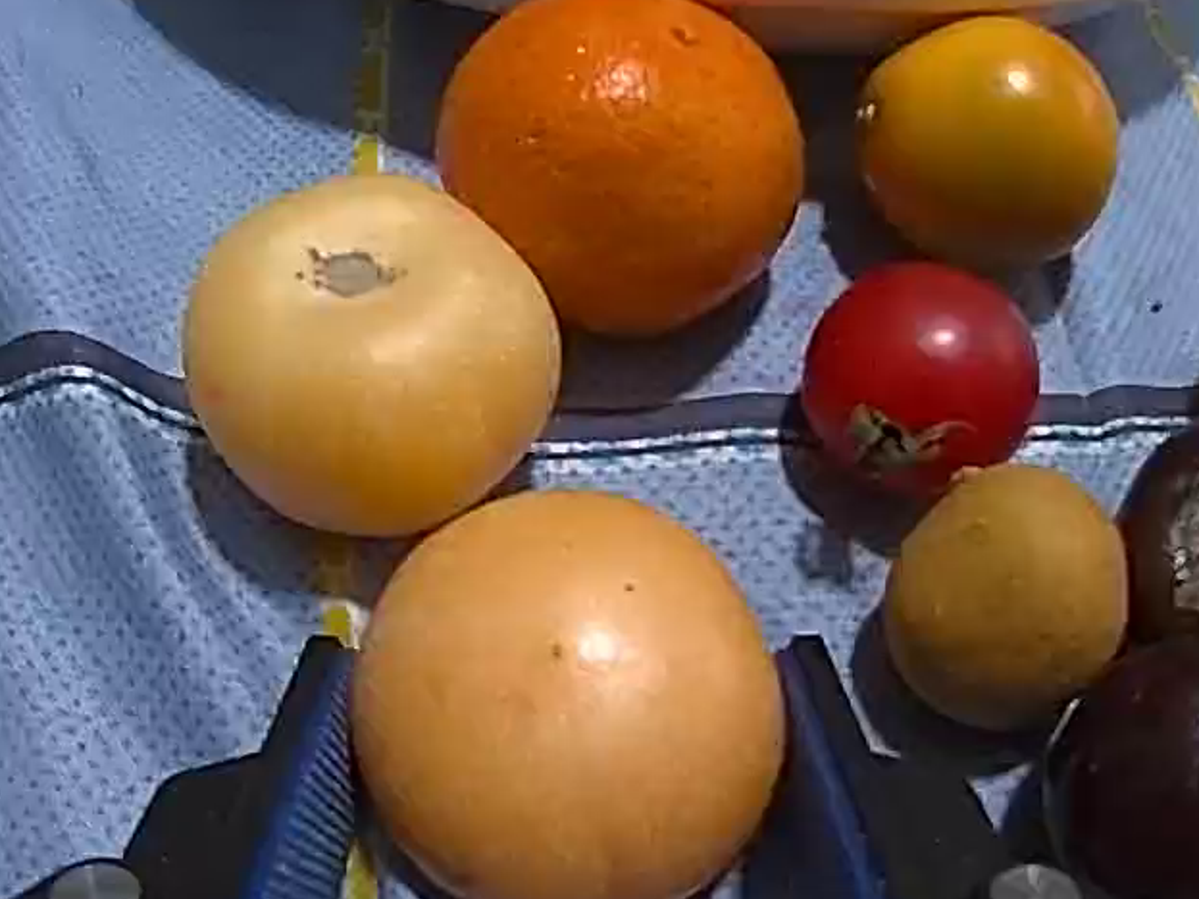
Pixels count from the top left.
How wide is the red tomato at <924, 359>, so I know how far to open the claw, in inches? roughly 1.1 in
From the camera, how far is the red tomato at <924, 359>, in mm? roughly 131 mm
